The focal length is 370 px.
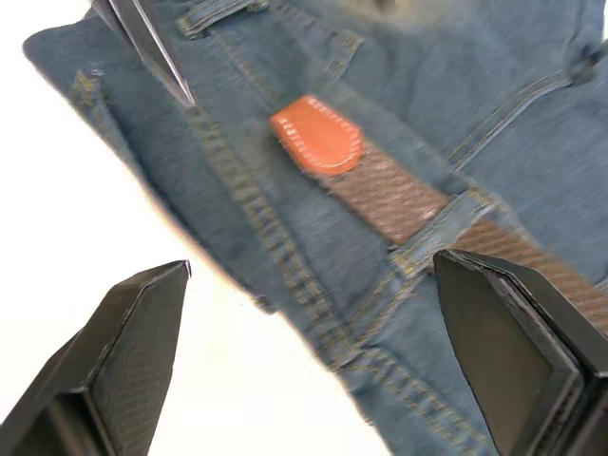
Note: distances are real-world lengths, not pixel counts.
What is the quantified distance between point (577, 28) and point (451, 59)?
9.8 centimetres

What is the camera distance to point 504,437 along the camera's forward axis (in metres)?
0.070

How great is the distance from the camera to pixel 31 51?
0.659 feet

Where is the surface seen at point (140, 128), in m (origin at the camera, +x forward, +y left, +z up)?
(0.193, 0.086, 0.052)

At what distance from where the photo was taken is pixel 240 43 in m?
0.228

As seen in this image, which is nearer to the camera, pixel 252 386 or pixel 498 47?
pixel 252 386

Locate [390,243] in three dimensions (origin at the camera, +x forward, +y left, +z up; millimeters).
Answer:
(169, -41, -8)

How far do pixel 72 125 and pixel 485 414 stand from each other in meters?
0.229

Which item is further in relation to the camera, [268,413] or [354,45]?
[354,45]

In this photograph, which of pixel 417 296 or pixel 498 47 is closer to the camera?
pixel 417 296

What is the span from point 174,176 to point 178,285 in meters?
0.104

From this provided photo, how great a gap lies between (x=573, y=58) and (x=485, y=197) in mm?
147

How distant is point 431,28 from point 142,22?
19.0 centimetres

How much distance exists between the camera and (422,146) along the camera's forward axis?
0.188 m

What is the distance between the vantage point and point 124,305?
69 millimetres

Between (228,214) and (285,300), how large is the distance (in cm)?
5.2

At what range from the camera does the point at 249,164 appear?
0.194 meters

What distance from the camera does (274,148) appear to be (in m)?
0.200

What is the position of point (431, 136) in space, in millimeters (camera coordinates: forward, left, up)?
(193, -69, 47)

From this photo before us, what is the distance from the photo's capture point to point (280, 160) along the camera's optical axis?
0.198 metres

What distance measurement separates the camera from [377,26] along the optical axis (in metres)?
0.238
